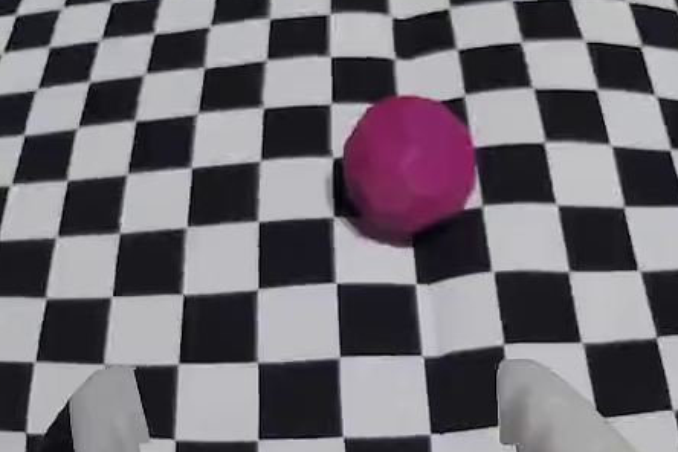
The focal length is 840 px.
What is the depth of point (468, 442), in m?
0.188
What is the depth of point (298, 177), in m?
0.228
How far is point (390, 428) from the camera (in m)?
0.190
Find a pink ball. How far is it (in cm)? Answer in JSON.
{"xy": [408, 154], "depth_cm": 19.6}
